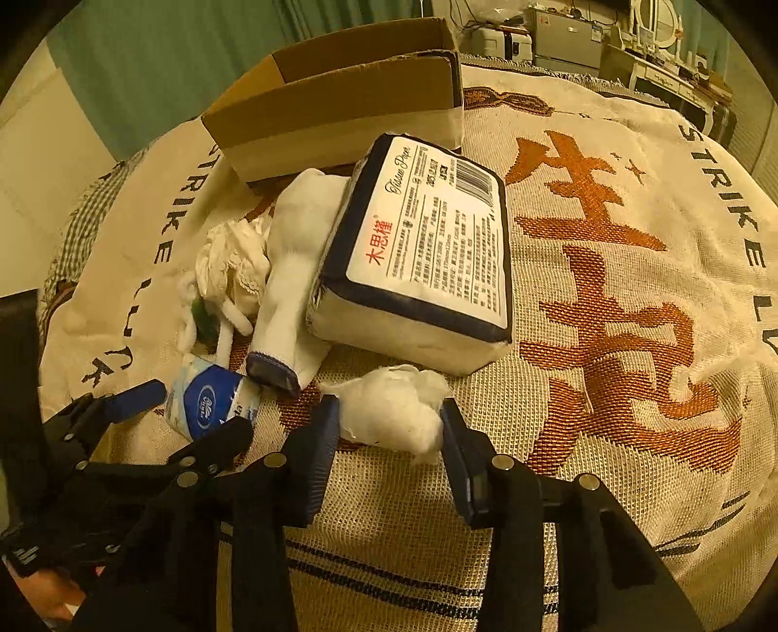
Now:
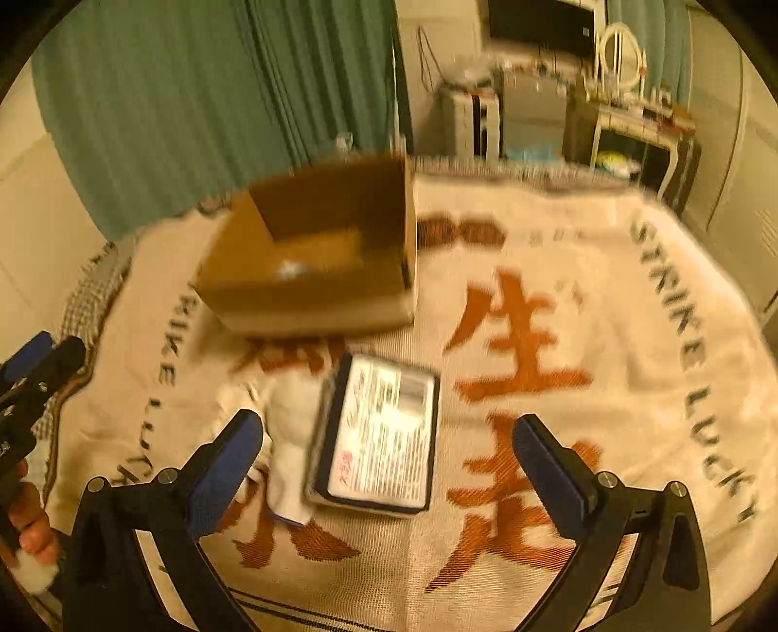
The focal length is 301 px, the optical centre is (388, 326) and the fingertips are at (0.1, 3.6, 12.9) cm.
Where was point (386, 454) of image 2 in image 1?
[444, 234]
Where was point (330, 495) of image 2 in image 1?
[351, 282]
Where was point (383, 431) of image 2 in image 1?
[439, 206]
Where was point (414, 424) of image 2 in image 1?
[481, 210]
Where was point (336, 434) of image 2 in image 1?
[368, 201]
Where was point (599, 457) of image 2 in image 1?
[691, 328]
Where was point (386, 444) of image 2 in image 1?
[444, 222]
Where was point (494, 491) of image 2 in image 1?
[580, 352]
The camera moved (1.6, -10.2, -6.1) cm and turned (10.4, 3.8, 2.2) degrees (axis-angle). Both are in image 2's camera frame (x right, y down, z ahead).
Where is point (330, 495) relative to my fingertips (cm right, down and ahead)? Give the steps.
In image 1: (351, 282)
Lens distortion: too large to triangulate
Estimated depth ≈ 16.5 cm
Right of the camera ≈ -3.6 cm
Down from the camera ≈ 10.6 cm
Offset = (right, down, depth) − fingertips = (-3.6, 10.6, 16.5) − (0.1, 3.6, 12.9) = (-3.7, 7.0, 3.6) cm
Between the fingers? no
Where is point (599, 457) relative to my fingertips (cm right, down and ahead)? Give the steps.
In image 1: (691, 328)
Lens distortion: too large to triangulate
Estimated depth ≈ 20.3 cm
Right of the camera ≈ 19.2 cm
Down from the camera ≈ 11.9 cm
Offset = (right, down, depth) − fingertips = (19.2, 11.9, 20.3) − (0.1, 3.6, 12.9) = (19.1, 8.3, 7.4) cm
Between the fingers? no
